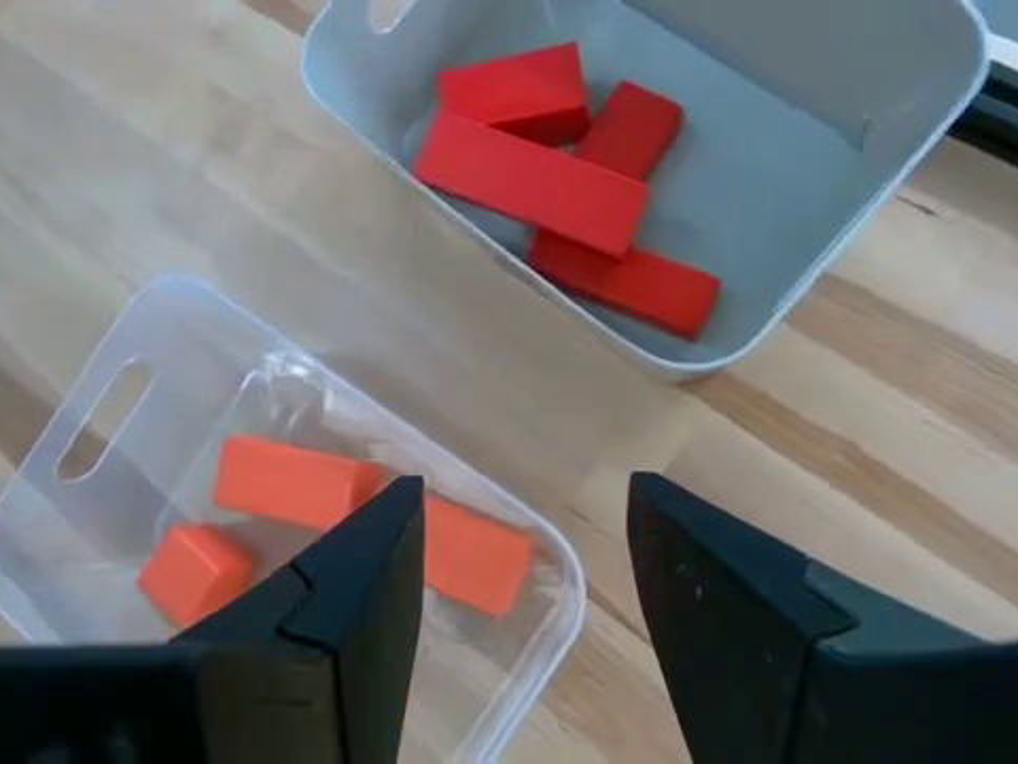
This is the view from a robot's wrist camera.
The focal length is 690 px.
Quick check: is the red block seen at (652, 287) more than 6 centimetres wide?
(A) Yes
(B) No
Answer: (B) No
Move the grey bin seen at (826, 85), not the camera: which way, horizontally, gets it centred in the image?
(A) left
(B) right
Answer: (A) left
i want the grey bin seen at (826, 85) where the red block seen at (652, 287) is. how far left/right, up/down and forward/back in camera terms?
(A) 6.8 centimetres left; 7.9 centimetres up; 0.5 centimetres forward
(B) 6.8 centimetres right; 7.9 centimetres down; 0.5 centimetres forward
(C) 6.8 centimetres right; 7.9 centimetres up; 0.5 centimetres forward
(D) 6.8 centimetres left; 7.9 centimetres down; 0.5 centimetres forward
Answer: (D) 6.8 centimetres left; 7.9 centimetres down; 0.5 centimetres forward
